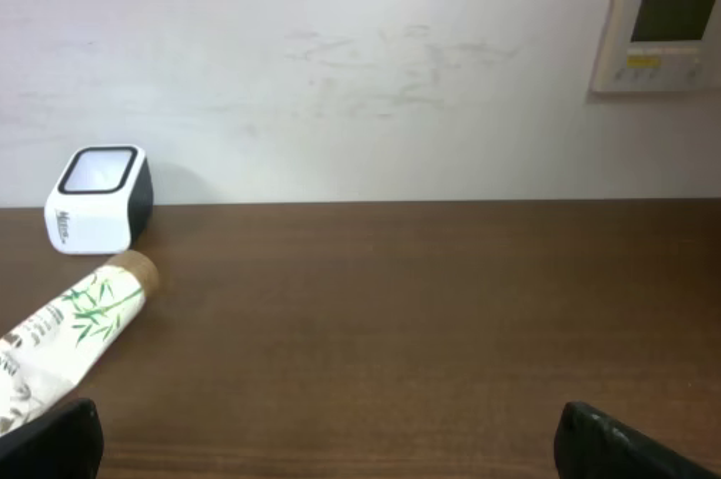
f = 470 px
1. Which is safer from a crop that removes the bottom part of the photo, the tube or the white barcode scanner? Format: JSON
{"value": "the white barcode scanner"}
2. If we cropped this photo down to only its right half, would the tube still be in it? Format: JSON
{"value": "no"}
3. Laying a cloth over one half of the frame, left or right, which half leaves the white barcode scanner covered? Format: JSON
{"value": "left"}
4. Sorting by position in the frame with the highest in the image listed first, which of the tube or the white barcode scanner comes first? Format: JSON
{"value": "the white barcode scanner"}
